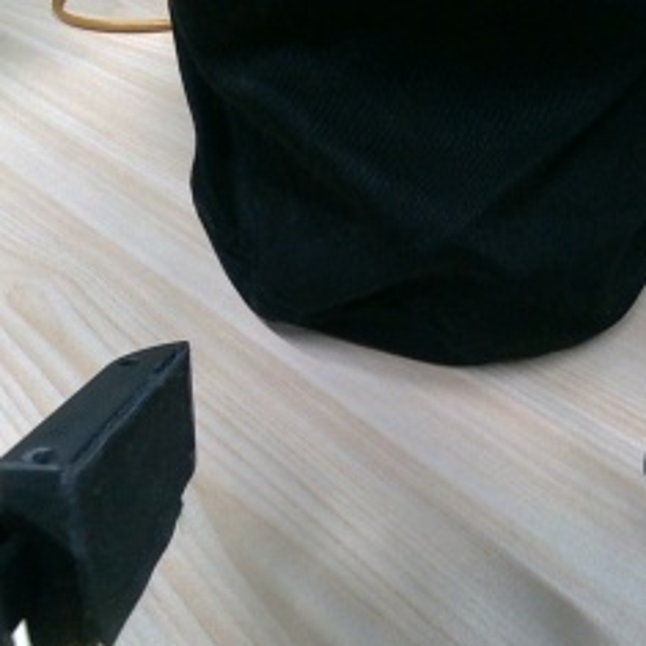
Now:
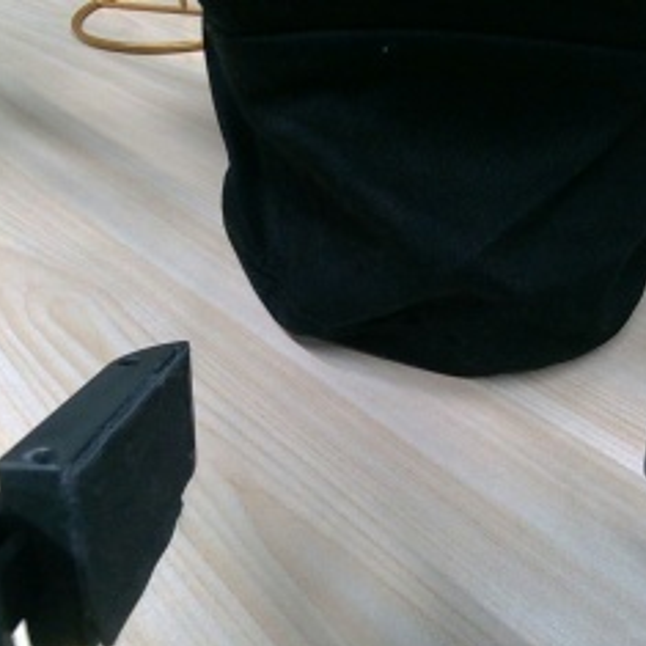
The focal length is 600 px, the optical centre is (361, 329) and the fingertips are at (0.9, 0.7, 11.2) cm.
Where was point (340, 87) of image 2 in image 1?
[304, 39]
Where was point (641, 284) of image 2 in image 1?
out of view
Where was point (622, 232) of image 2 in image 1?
[626, 204]
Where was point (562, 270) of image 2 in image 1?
[560, 247]
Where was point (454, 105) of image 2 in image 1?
[435, 58]
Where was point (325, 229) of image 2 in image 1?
[298, 203]
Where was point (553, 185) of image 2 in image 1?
[550, 150]
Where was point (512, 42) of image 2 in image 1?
out of view
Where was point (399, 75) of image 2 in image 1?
[371, 23]
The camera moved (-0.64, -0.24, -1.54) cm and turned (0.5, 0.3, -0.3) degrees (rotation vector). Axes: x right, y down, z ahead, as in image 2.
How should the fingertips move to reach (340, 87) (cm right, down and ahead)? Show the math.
Same point in image 1: (304, 39)
Lens distortion: small
Without the rotation = (304, 39) rotated by (-0.5, -0.3, 0.3) degrees = (303, 45)
Parallax in y = 45 - 87 = -42 px
Pixels from centre = 45 - 329 = -284 px
Depth = (focal length * move down - pixels from centre * move ahead) / parallax = (600 * (-0.24) - (-284) * (-1.54)) / (-42) = (-144 - 437.36) / (-42) = -581.36 / (-42) = 13.8 cm
Right of the camera = (x - centre x) * depth / focal length = (340 - 361) * 13.8 / 600 = -0.5 cm
Down from the camera = (y - centre y) * depth / focal length = (87 - 329) * 13.8 / 600 = -5.6 cm
Offset = (right, down, depth) - fingertips = (-0.5, -5.6, 13.8) - (0.9, 0.7, 11.2) = (-1.4, -6.3, 2.6) cm
Would closing now pinch that exact spot? no
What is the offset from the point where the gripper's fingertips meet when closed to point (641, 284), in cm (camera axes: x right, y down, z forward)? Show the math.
Same point in image 1: out of view, so can't triangulate
Depth ~ 19.0 cm
Right of the camera = (x - centre x) * depth / focal length = (641 - 361) * 19.0 / 600 = 8.9 cm
Down from the camera = (y - centre y) * depth / focal length = (284 - 329) * 19.0 / 600 = -1.4 cm
Offset = (right, down, depth) - fingertips = (8.9, -1.4, 19.0) - (0.9, 0.7, 11.2) = (8.0, -2.1, 7.8) cm
Would closing now pinch that exact spot? no
